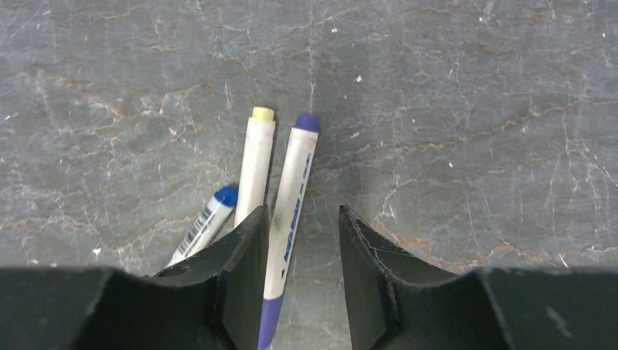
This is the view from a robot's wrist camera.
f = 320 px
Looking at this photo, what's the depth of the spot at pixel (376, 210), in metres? 0.162
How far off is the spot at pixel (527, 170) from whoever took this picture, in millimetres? 158
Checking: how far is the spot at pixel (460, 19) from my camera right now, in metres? 0.150
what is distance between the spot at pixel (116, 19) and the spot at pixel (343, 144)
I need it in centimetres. 12.8
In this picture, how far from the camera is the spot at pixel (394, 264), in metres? 0.080
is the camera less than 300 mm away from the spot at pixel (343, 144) Yep.
